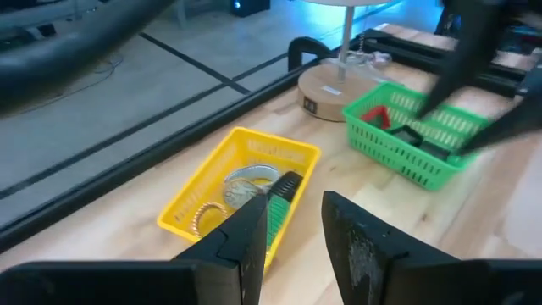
**Question:** How far in front of the end effector tip, along its axis, is the yellow bin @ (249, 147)? A rough figure will do.
**Answer:** About 23 cm, forward only.

**Question:** Left or right: which way must the jaws travel to line up with the yellow bin?
**Answer:** The answer is left.

